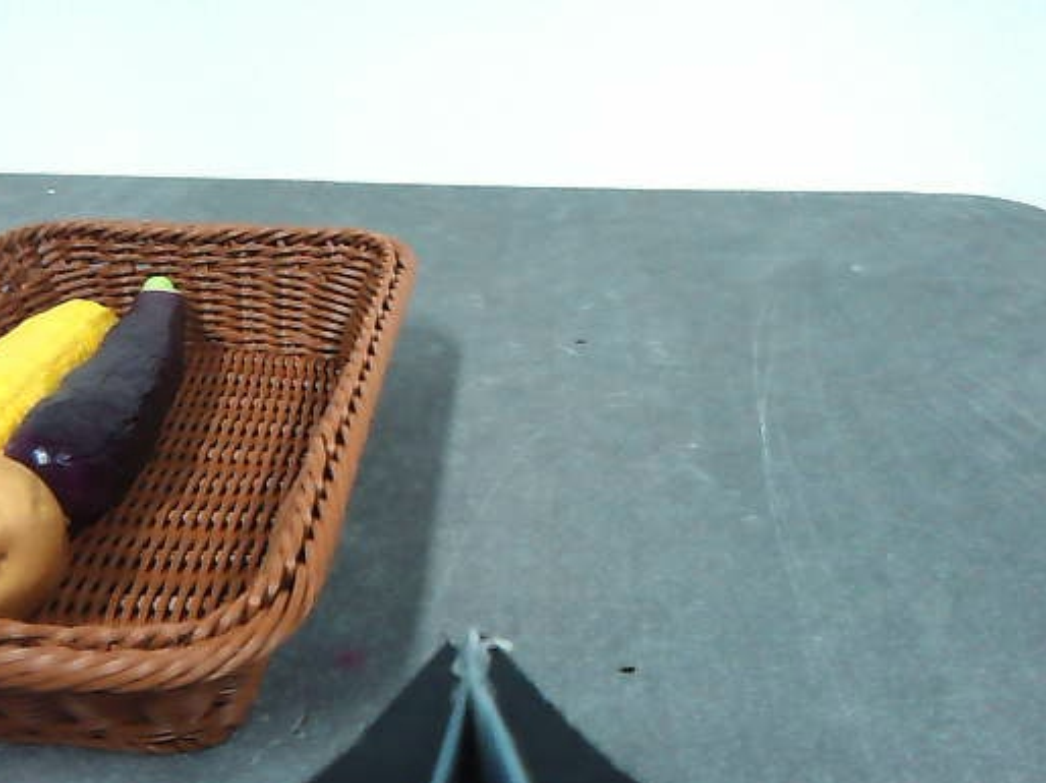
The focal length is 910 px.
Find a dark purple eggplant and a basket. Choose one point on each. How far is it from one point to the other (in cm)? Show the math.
Dark purple eggplant: pixel (86, 438), depth ≈ 30.7 cm
Basket: pixel (194, 578), depth ≈ 30.7 cm
Difference across the image ≈ 5.9 cm
Depth difference = 30.7 - 30.7 = 0.0 cm
Straight-line distance = √(difference across the image² + depth difference²) = √(5.9² + 0.0²) = 5.9 cm
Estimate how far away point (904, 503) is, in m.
0.38
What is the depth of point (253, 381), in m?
0.42
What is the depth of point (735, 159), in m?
0.71
